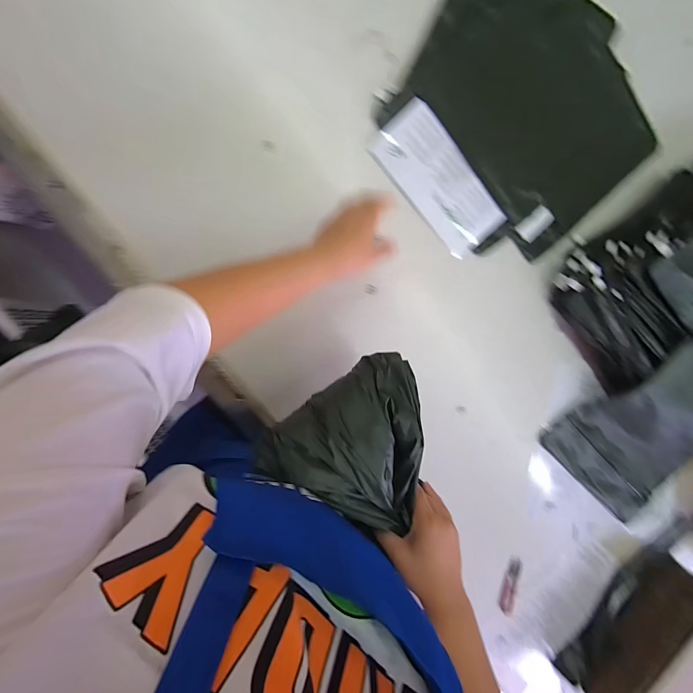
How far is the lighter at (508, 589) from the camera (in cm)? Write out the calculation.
Edge pixels: (517, 557), (504, 615)
True size: about 11.0 cm
Size in pixels = sqrt((517 - 504)^2 + (615 - 557)^2) = 59 px
Focal length: about 330 px
Depth = focal length * true size / size in pixels = 330 * 11.0 / 59 = 61.5 cm
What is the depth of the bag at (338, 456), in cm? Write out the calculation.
Edge pixels: (371, 354), (371, 531)
True size: about 20.6 cm
Size in pixels = 531 - 354 = 177 px
Depth = focal length * true size / size in pixels = 330 * 20.6 / 177 = 38.4 cm
